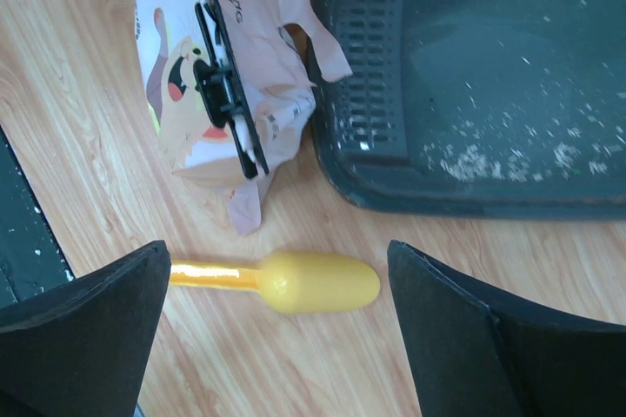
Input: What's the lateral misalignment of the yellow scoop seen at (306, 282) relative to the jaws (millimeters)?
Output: Estimate: 30 millimeters to the right.
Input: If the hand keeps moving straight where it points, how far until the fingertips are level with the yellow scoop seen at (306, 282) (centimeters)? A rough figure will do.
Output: Roughly 8 centimeters ahead of the tips.
